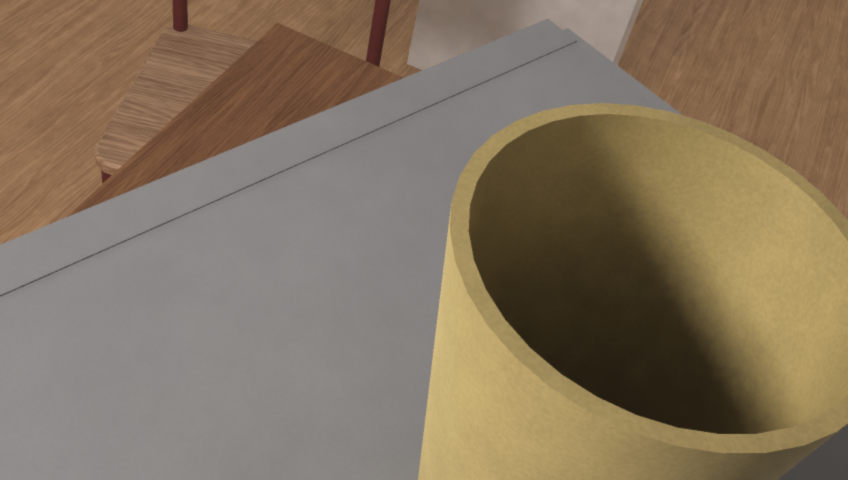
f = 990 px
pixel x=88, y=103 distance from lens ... 239 centimetres
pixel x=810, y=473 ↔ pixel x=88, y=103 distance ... 235 centimetres
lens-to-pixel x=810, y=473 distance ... 26 centimetres
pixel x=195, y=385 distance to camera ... 25 centimetres
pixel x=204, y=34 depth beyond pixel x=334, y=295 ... 164 centimetres
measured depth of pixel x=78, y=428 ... 23 centimetres
